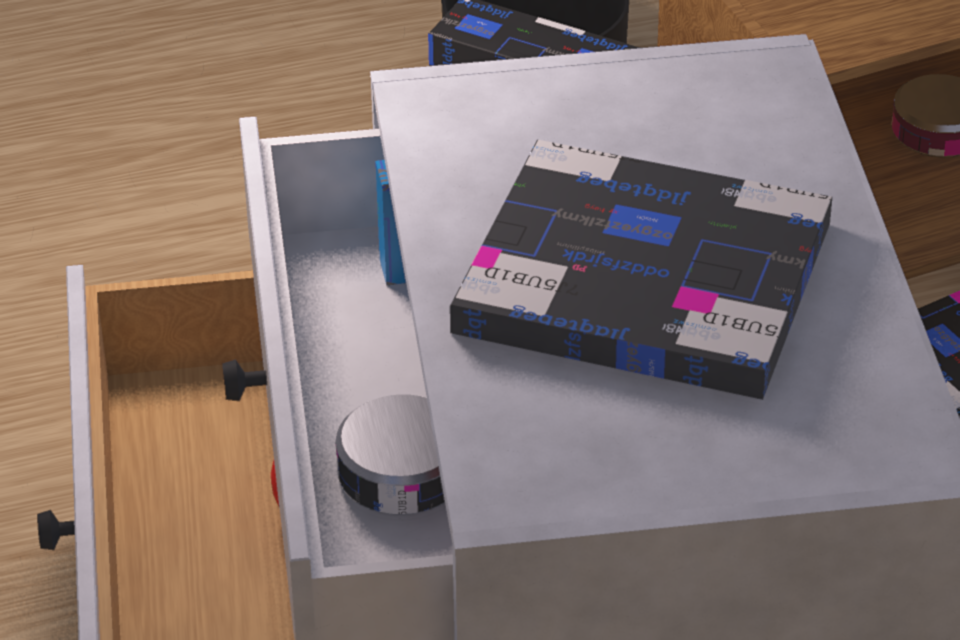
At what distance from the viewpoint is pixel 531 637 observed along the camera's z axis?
5.499 feet

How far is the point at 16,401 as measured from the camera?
7.436 ft

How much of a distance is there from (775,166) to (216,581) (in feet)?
1.559

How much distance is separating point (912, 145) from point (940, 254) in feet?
0.465

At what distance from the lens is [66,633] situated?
2073 mm

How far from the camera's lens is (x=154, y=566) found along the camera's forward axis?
193.7 cm

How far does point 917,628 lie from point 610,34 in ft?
2.968

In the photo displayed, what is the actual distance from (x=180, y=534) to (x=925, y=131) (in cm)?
84.5

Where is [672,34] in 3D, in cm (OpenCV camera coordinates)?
(16.3, -24.2, 237.5)

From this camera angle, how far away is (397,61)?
261.8 cm

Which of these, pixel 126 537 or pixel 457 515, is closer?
pixel 457 515

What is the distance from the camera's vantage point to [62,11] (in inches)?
105.73

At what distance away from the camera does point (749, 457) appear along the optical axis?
1.675 meters

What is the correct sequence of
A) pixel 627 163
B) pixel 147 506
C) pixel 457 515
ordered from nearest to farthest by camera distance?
pixel 457 515 < pixel 627 163 < pixel 147 506

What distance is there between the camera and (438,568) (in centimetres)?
165.8

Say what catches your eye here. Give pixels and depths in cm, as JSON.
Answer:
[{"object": "can", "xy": [390, 456], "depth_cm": 179.5}]

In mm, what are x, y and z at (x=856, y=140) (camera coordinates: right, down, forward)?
(336, -160, 2502)

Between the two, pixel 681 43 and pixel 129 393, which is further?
pixel 681 43
